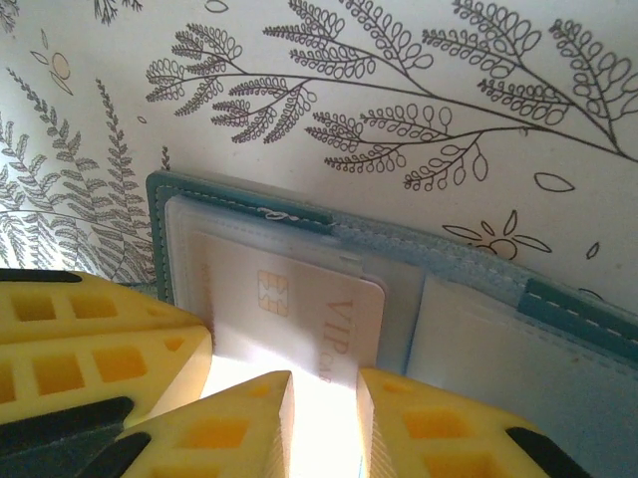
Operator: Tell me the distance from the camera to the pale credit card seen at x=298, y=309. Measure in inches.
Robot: Estimated at 3.6 inches.
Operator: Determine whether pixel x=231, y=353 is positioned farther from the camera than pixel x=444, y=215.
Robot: yes
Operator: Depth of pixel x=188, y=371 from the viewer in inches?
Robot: Estimated at 3.7 inches.
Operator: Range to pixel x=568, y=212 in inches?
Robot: 2.7 inches, roughly.
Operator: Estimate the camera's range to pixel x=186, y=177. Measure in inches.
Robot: I'd say 4.2 inches.
